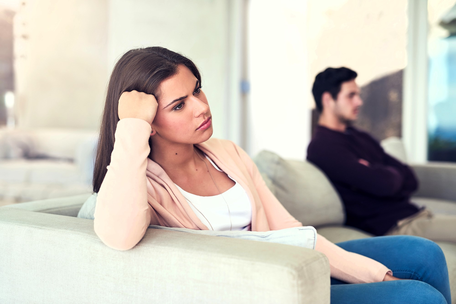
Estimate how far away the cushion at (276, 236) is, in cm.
86.5
